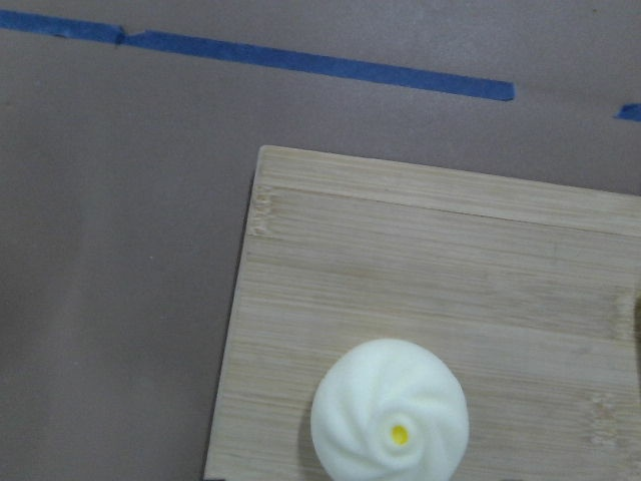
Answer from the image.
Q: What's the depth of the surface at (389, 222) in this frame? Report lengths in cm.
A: 20.4cm
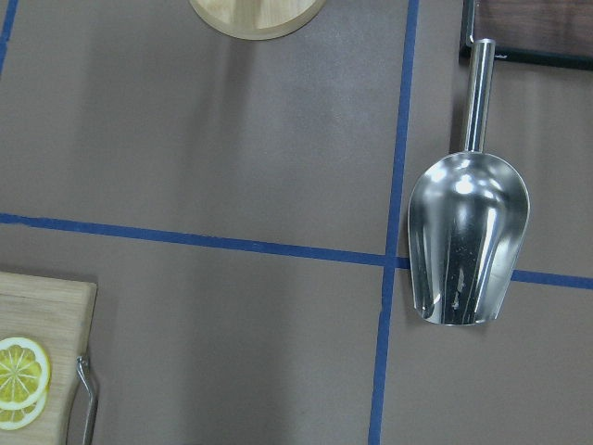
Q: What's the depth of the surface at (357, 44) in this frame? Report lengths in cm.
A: 41.4cm
